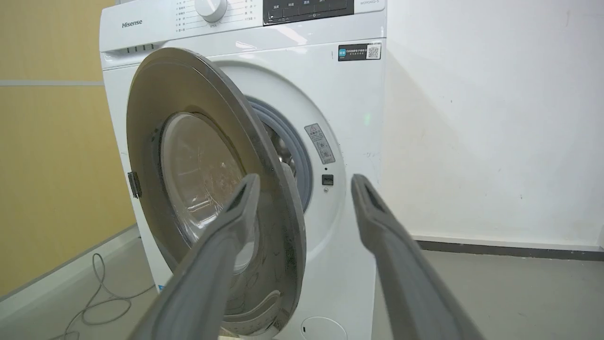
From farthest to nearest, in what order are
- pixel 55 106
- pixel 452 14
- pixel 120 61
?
1. pixel 55 106
2. pixel 452 14
3. pixel 120 61

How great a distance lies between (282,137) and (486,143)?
0.769 meters

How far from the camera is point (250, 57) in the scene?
41.9 centimetres

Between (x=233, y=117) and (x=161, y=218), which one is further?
(x=161, y=218)

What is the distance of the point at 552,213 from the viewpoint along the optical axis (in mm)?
802

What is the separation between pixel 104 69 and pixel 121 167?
2.392 ft

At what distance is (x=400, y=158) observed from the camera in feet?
2.884

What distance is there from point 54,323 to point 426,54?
151.6 cm

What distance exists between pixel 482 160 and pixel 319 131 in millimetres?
721

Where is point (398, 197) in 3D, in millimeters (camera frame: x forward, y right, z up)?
(919, 388, -113)

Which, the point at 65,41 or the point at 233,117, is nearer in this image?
the point at 233,117

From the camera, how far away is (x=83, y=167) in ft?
3.061

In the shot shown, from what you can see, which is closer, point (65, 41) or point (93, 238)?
point (65, 41)

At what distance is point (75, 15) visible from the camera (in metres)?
0.846

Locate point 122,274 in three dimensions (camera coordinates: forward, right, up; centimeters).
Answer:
(92.5, -73.0, -43.0)

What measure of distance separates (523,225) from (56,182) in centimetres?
177.6

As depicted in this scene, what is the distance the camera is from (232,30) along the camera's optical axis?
41.7cm

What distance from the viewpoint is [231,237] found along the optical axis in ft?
0.264

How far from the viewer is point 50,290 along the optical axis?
2.725ft

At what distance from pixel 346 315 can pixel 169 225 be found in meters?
0.455

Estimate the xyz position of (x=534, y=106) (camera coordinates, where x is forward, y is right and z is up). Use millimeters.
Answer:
(728, 769, 207)

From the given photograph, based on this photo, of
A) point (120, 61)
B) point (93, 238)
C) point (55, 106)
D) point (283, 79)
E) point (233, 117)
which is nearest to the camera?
point (233, 117)

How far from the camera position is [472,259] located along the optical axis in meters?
0.881
